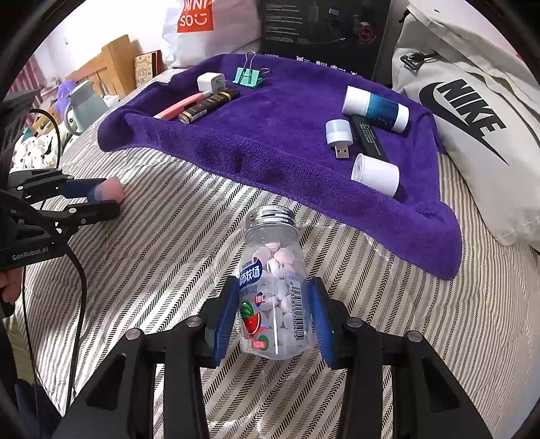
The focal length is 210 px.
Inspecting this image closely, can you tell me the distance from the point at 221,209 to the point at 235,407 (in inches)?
5.39

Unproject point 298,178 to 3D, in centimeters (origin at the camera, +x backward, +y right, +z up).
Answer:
(-12.9, 1.5, 3.3)

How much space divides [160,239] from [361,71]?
0.363m

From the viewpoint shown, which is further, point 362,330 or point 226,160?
point 226,160

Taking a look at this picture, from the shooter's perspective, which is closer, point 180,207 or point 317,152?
point 180,207

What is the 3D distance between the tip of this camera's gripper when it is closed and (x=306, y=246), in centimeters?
3.4

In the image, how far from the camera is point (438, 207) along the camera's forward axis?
108mm

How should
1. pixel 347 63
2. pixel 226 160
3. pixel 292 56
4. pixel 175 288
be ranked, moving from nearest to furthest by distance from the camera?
pixel 175 288
pixel 226 160
pixel 347 63
pixel 292 56

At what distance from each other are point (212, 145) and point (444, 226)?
173 mm

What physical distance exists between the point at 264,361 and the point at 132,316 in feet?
0.312

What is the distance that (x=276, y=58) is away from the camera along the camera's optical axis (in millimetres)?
232

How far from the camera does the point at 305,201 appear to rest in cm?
14.5

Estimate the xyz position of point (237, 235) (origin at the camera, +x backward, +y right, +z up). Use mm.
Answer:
(-142, -25, -4)

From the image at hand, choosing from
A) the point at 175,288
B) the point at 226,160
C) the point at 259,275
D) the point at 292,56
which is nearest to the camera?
the point at 259,275

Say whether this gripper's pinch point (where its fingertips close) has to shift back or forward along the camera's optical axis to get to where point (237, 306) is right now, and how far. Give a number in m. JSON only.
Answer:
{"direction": "back", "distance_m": 0.029}

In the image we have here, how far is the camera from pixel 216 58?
247mm

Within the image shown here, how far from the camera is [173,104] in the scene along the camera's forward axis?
22.3 cm

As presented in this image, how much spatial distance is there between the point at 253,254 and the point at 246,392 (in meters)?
0.084

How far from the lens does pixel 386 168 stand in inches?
5.16

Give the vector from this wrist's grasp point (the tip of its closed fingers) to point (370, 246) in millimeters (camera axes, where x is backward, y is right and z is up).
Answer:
(-9, 68, 24)

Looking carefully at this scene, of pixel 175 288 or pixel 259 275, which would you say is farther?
pixel 175 288

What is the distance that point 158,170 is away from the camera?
17.3cm

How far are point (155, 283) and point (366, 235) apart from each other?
0.155 m

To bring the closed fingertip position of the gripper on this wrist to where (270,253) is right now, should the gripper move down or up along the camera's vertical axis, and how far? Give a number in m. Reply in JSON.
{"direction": "up", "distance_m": 0.025}

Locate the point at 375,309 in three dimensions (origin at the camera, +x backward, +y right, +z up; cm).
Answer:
(-11.8, 6.6, -5.2)

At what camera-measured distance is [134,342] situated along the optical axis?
58 mm

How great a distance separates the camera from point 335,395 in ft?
0.304
